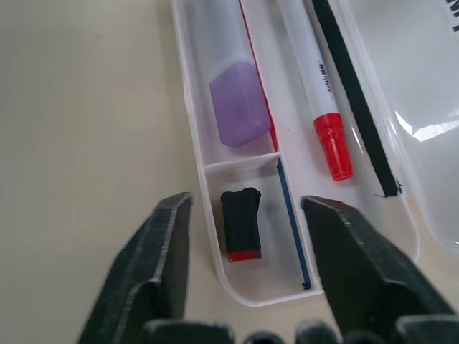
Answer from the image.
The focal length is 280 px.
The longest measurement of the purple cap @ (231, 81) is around 3.9 centimetres.
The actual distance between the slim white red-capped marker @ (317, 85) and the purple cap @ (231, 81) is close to 4.4 centimetres.
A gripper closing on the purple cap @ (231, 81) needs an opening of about 2.4 centimetres.
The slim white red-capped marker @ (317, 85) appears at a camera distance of 14.4 centimetres.
